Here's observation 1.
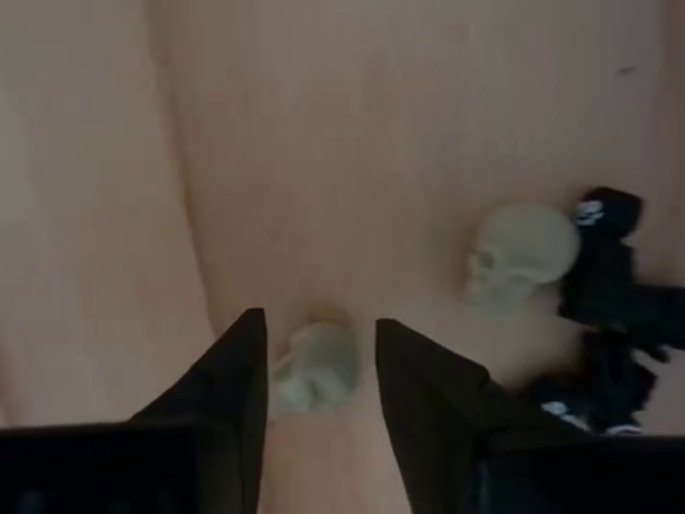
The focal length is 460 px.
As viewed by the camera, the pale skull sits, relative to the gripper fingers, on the right.
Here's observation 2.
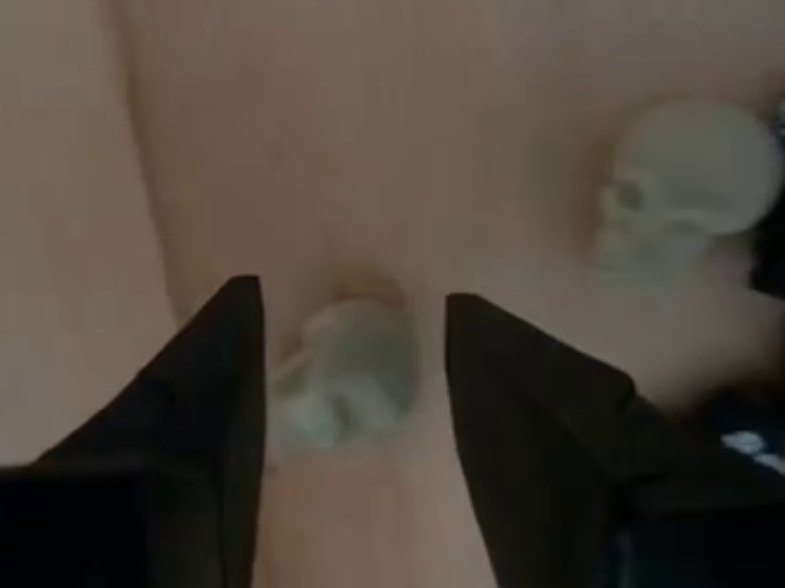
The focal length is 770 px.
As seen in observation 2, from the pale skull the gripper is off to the left.
